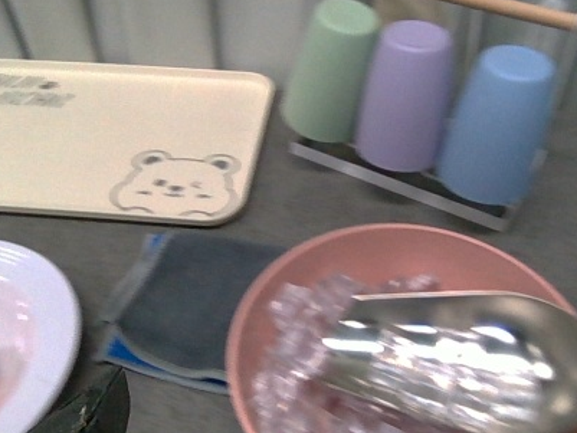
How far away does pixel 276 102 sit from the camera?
26.89 inches

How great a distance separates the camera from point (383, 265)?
38.5cm

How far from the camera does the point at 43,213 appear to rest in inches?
21.03

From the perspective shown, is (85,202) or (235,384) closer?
(235,384)

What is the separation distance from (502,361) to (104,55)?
62.1cm

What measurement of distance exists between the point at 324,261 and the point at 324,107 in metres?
0.188

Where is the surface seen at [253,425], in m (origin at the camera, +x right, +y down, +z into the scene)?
(-0.018, 0.107, 0.289)

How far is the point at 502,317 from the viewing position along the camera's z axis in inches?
12.45

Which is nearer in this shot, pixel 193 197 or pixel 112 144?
pixel 193 197

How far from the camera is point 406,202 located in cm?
54.8

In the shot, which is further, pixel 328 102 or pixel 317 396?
pixel 328 102

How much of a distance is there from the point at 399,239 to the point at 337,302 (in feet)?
0.214

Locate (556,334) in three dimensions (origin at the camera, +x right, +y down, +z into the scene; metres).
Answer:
(0.144, 0.063, 0.299)

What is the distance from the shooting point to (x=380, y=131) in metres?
0.483

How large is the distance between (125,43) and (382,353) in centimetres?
54.5

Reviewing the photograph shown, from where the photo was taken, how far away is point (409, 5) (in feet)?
1.771

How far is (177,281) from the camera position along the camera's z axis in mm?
456

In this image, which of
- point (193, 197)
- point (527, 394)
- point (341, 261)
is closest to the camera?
point (527, 394)

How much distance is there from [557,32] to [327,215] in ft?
0.824

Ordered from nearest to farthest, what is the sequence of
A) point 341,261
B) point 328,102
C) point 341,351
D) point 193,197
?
1. point 341,351
2. point 341,261
3. point 328,102
4. point 193,197

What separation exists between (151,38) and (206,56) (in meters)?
0.066

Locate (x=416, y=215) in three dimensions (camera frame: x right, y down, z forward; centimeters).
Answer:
(12.0, -0.1, 53.4)

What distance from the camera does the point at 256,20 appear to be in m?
0.666
